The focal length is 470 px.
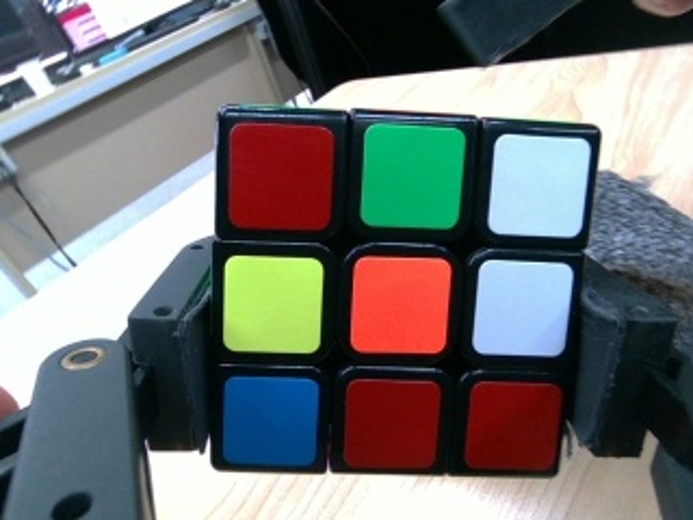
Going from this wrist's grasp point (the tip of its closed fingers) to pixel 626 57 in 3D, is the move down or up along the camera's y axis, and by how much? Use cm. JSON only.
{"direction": "up", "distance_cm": 18.7}

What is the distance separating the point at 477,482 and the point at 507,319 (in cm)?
12.4

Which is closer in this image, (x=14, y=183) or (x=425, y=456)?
(x=425, y=456)

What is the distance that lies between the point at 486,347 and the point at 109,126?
170.2cm

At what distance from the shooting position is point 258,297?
3.02 inches

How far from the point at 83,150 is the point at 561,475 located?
163.7 centimetres

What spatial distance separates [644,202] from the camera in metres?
0.147

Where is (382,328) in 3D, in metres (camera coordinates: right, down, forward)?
(0.006, 0.011, 0.078)

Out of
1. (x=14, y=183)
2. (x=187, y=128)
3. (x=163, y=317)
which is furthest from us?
(x=187, y=128)

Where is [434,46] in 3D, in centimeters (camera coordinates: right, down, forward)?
(26.1, -63.8, 141.2)

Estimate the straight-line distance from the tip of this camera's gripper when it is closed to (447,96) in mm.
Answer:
444

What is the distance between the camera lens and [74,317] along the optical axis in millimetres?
373

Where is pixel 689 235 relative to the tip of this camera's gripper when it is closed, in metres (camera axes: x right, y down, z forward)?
(0.099, -0.009, 0.035)

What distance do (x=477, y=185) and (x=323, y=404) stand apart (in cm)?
4.4

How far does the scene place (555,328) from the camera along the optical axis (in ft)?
0.256

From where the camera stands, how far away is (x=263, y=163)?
0.074m

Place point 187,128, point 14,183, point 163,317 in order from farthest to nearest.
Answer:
1. point 187,128
2. point 14,183
3. point 163,317

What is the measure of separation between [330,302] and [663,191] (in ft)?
0.903

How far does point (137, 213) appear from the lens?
5.377 ft

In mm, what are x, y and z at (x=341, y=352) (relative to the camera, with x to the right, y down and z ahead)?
(-1, 16, 80)

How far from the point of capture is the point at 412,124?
7.4 centimetres

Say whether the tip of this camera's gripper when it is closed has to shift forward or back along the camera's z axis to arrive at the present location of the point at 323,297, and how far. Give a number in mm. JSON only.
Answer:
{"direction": "back", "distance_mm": 35}

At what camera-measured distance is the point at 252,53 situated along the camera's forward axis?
1.887 meters

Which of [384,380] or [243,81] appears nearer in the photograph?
[384,380]

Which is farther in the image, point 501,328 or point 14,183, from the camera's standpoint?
point 14,183

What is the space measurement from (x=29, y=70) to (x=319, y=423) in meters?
1.844

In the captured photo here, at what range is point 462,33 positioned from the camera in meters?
0.139
